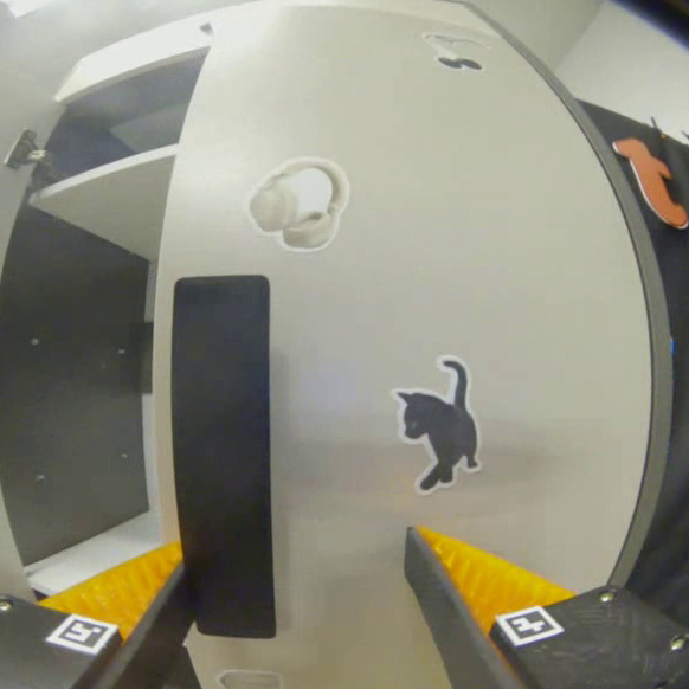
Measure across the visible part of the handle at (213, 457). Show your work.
True size ~ 3.2 cm
Edges: (175, 458), (270, 457)
Size in pixels = sqrt((270 - 175)**2 + (458 - 457)**2) = 95 px
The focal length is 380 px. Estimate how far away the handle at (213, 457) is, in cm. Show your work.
Distance = focal length * true size / size in pixels = 380 * 3.2 / 95 = 12.8 cm
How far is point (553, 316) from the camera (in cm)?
15.1
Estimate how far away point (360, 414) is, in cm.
15.6
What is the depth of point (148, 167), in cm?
27.2
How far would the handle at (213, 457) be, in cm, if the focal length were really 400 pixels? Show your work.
Distance = focal length * true size / size in pixels = 400 * 3.2 / 95 = 13.5 cm
